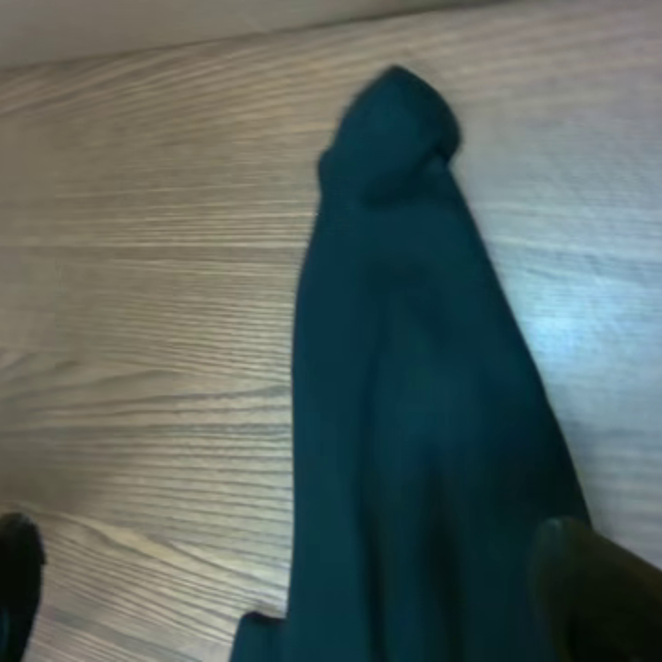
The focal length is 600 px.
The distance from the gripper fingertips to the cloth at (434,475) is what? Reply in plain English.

Around 276mm to the cloth at (434,475).

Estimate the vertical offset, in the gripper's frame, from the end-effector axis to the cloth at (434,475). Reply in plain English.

The gripper should go 153mm down.

